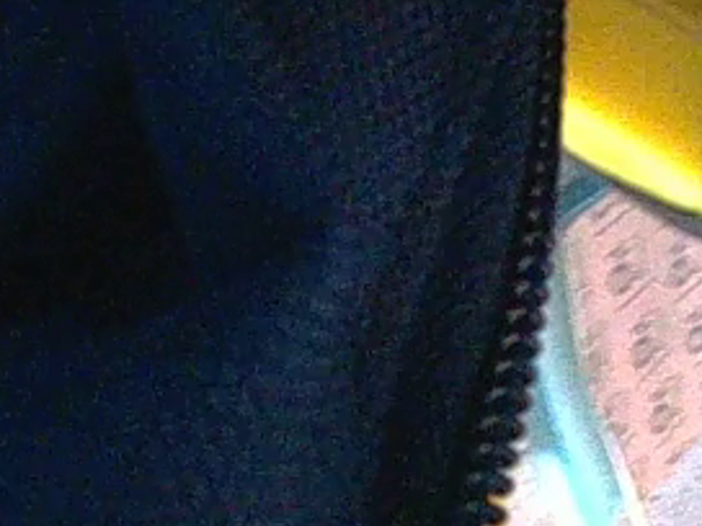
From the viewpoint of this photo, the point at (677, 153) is 9.4 centimetres away.
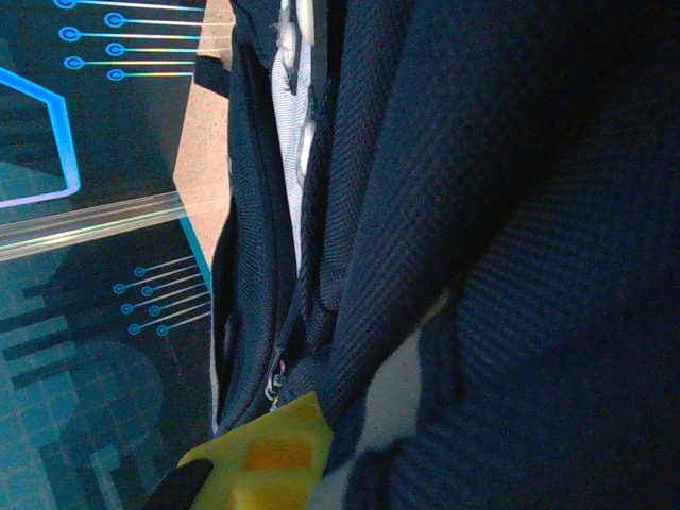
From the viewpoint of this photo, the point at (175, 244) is 76.2 centimetres away.
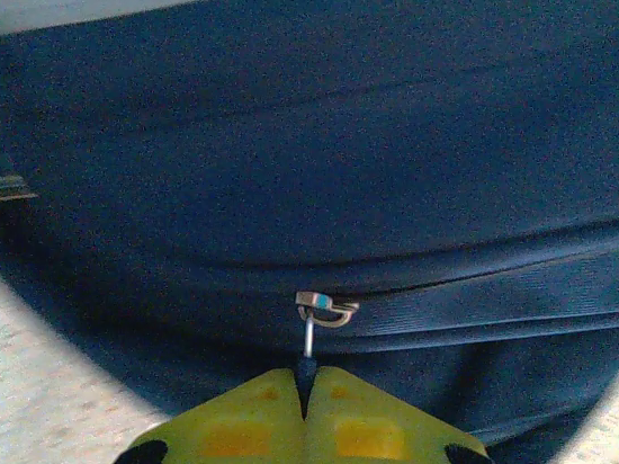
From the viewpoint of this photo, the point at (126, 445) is 17.3 centimetres away.
